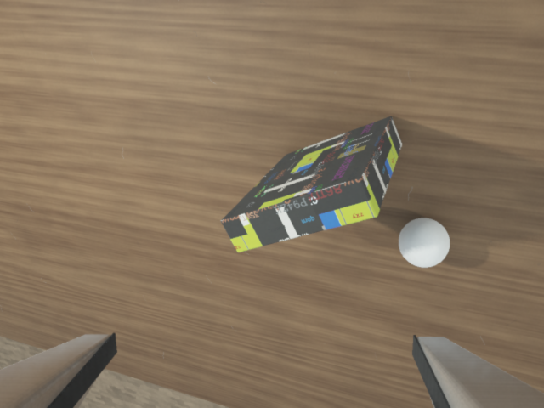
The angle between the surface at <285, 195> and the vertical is 0 degrees.
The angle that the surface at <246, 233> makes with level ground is 0 degrees.
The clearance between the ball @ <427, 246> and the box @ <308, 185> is 5.9 centimeters.
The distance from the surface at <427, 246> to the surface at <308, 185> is 12.5 centimeters.
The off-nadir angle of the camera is 35 degrees.
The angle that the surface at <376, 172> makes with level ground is 90 degrees.
